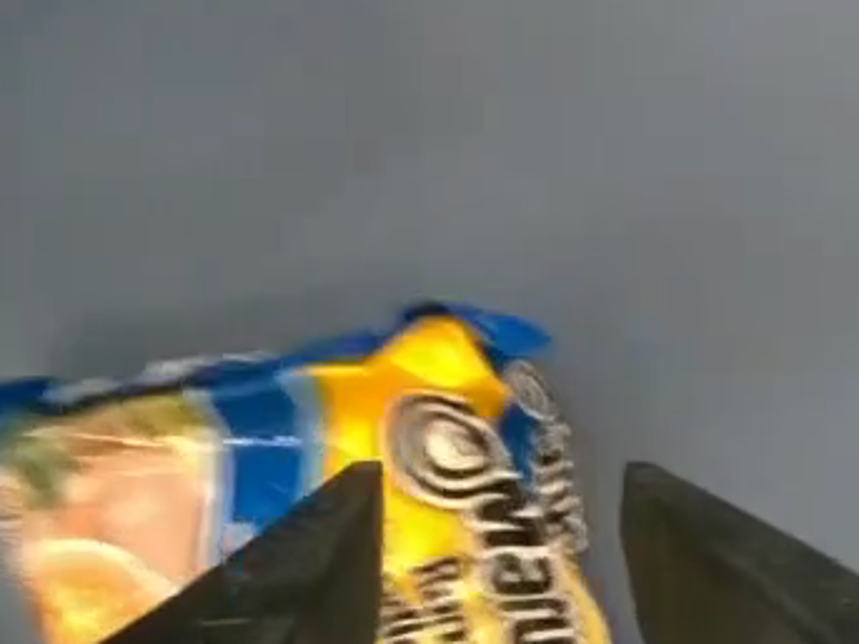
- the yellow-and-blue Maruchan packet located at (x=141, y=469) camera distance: 14.3 centimeters
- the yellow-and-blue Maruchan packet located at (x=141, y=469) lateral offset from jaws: left 6.1 centimeters
